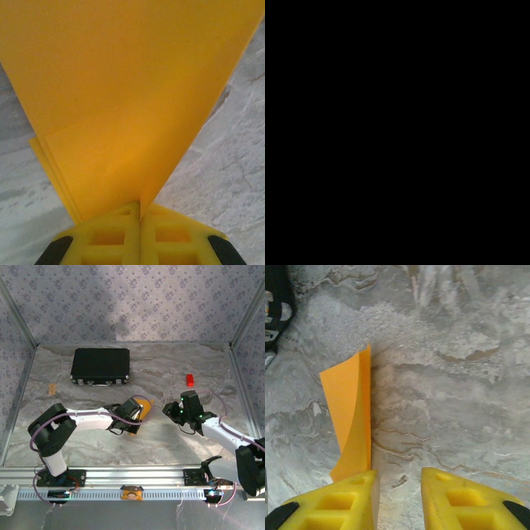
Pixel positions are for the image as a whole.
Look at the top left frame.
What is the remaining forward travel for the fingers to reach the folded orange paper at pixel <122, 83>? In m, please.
0.018 m
